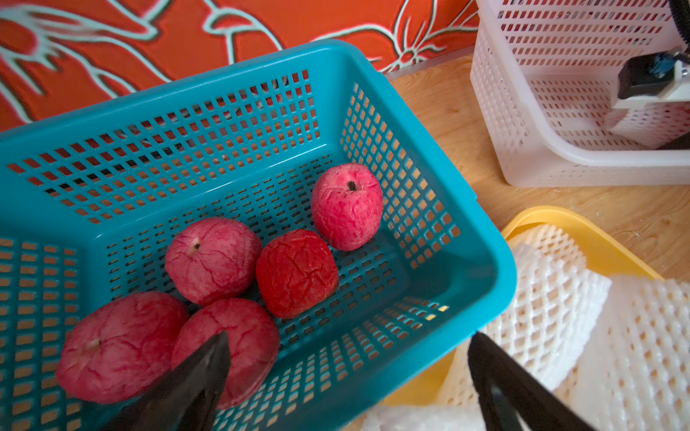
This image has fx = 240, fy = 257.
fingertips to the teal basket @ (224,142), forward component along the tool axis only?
0.190 m

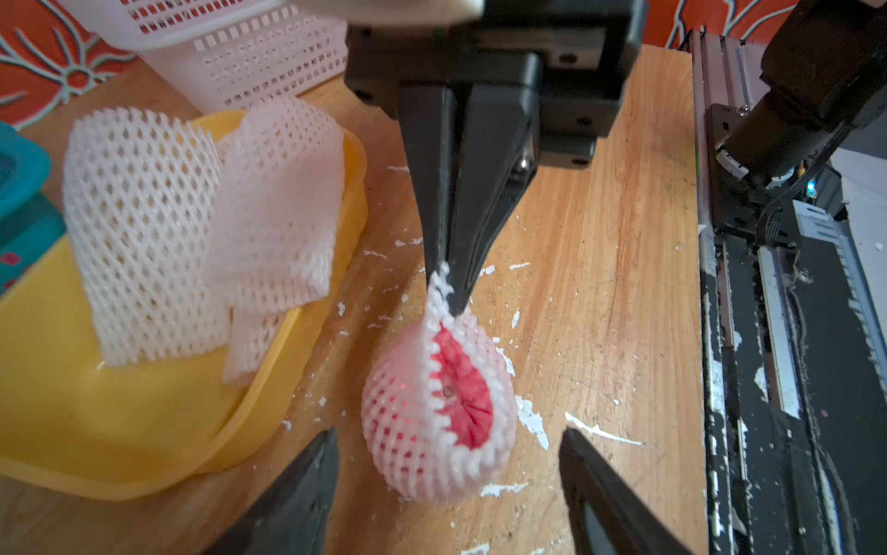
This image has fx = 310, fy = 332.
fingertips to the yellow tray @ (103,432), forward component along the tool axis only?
0.068 m

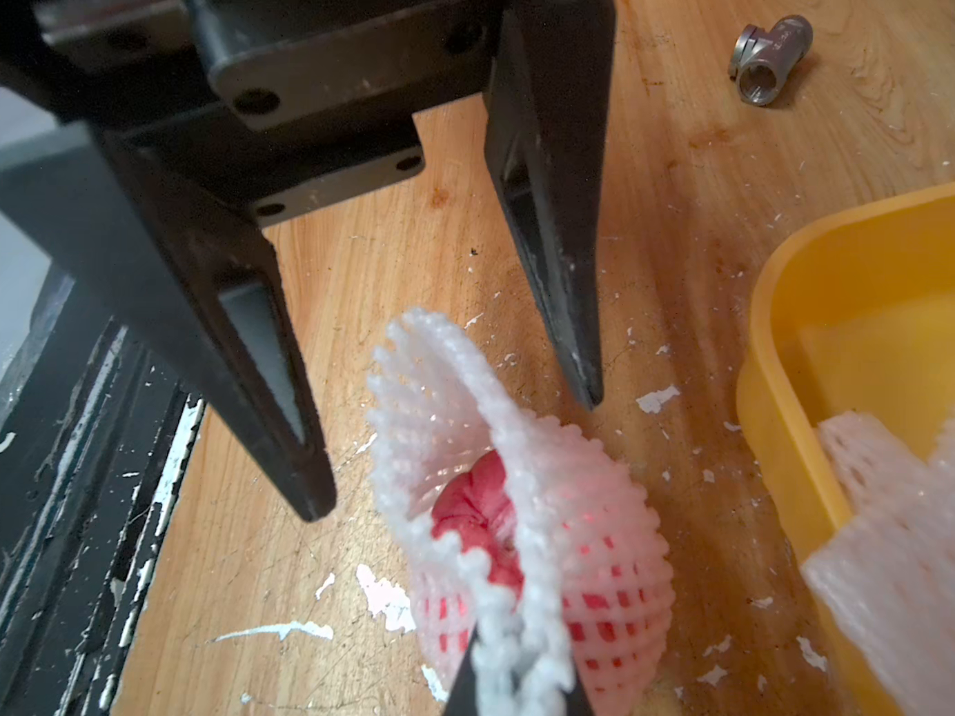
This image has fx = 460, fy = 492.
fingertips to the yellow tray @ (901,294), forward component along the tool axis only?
0.149 m

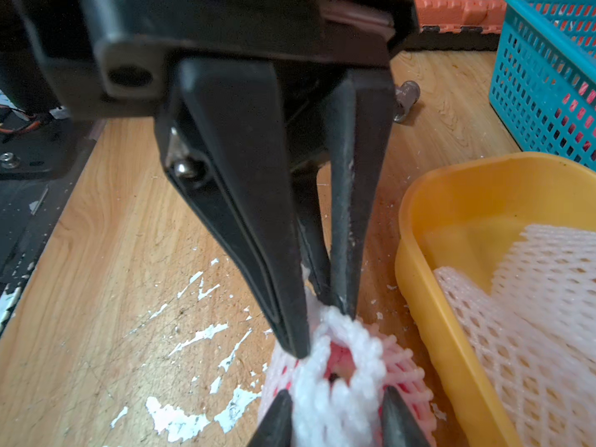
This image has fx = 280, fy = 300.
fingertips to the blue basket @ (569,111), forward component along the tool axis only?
0.201 m

